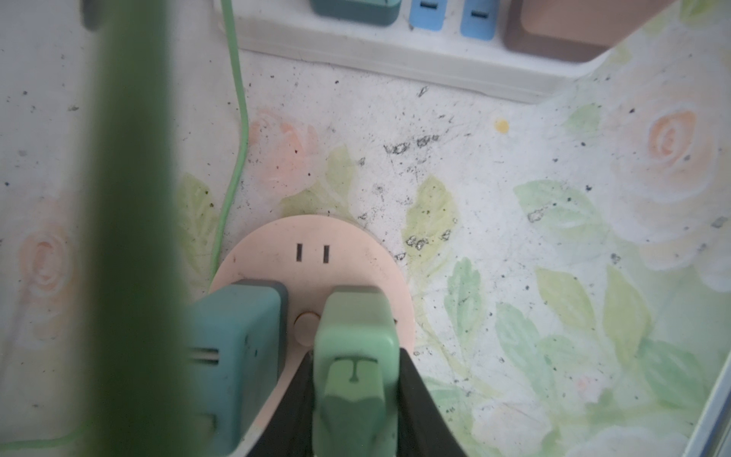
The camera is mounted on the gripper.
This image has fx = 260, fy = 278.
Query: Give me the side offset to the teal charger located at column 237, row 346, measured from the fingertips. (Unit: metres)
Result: Just about 0.036 metres to the left.
